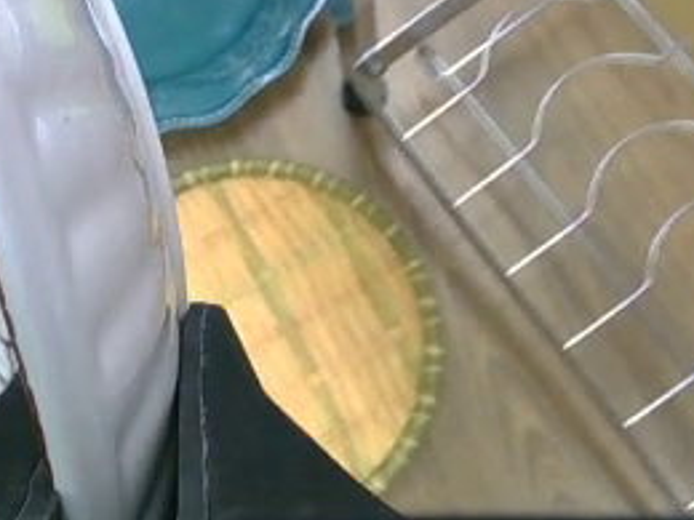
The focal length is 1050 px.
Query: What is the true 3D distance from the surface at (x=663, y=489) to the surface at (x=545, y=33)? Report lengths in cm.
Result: About 22.0 cm
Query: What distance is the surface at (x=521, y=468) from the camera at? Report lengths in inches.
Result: About 19.6 in
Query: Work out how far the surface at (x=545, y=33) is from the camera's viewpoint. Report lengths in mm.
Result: About 531 mm
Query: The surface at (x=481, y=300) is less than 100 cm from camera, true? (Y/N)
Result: Y
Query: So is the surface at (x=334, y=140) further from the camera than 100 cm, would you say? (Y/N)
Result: N
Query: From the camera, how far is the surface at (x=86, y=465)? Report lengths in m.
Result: About 0.085 m
